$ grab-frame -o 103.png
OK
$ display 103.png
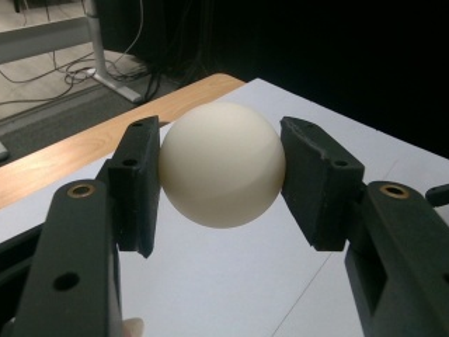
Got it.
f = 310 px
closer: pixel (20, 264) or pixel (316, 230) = pixel (20, 264)
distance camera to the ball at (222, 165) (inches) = 3.9
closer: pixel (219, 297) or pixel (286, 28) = pixel (219, 297)
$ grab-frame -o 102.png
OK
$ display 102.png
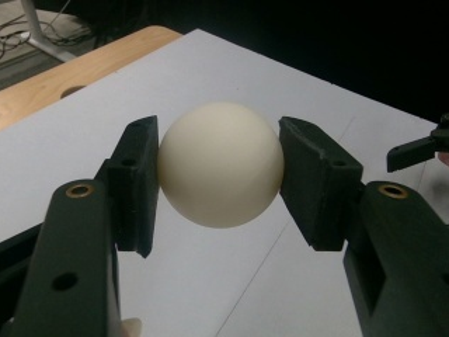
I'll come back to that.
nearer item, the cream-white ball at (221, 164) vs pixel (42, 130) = cream-white ball at (221, 164)
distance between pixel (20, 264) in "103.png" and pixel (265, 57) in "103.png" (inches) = 60.2
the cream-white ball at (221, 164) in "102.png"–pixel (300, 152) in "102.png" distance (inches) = 1.0
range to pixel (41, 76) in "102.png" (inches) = 16.7
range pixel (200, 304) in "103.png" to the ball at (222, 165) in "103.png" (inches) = 8.6
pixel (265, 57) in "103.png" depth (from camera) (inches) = 57.9
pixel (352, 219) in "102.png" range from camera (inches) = 3.2
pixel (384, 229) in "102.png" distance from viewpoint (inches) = 2.7
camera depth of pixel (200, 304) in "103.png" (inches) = 10.9
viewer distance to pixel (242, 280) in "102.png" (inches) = 9.5
